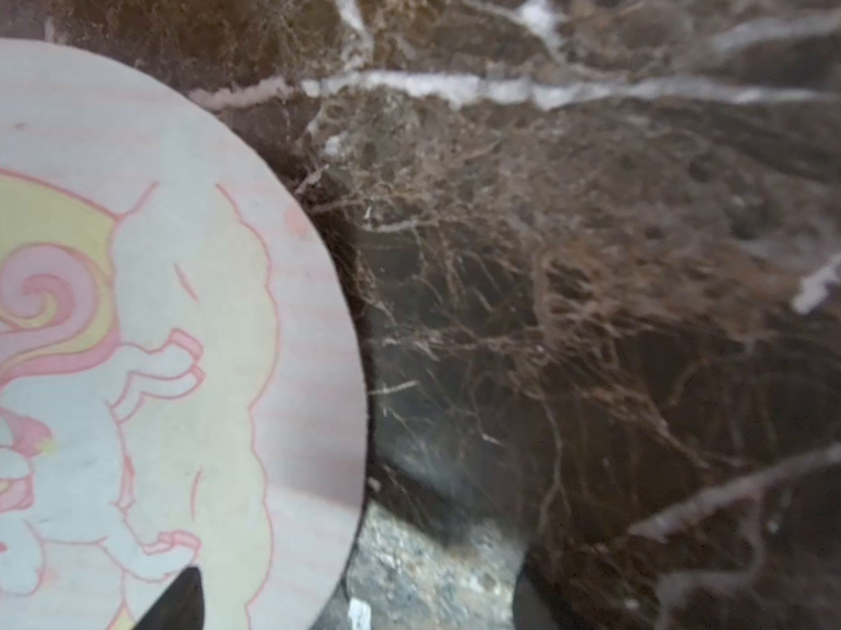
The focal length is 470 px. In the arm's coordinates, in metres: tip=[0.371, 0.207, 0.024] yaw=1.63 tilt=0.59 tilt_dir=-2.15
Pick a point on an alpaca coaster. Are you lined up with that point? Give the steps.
Alpaca coaster: pixel (39, 320)
Going straight down, the gripper lands at: (412, 501)
Error right in the image: about -0.084 m
Error up in the image: about 0.038 m
Image right, in the arm's axes = (cos(yaw), sin(yaw)) = (cos(1.63), sin(1.63)) = (-0.059, 0.998)
Image up, in the arm's axes = (-sin(yaw), cos(yaw)) = (-0.998, -0.059)
Move = error right * image right + error up * image up = -0.084 * (-0.059, 0.998) + 0.038 * (-0.998, -0.059) = (-0.033, -0.086) m
New position = tip + move = (0.371, 0.207) + (-0.033, -0.086) = (0.338, 0.121) m
Distance to move = sqrt((-0.033)^2 + (-0.086)^2) = 0.092 m
Lined up (within 0.02 m)? 0.092 >= 0.02, so no
